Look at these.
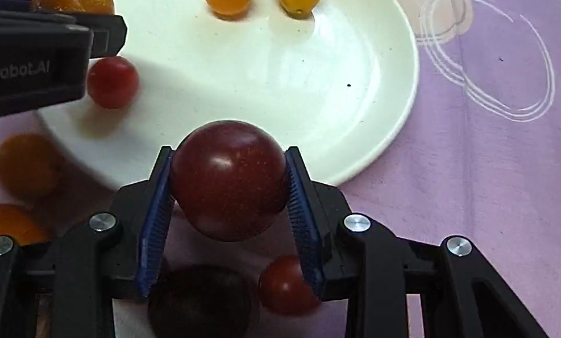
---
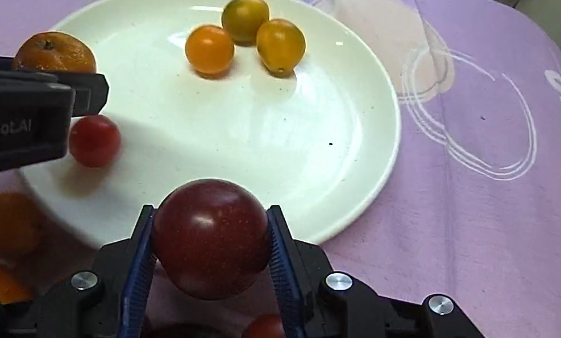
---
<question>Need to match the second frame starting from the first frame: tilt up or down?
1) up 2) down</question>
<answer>1) up</answer>
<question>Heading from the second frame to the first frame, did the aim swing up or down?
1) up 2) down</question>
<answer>2) down</answer>
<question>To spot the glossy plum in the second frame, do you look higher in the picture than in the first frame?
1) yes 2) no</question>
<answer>2) no</answer>
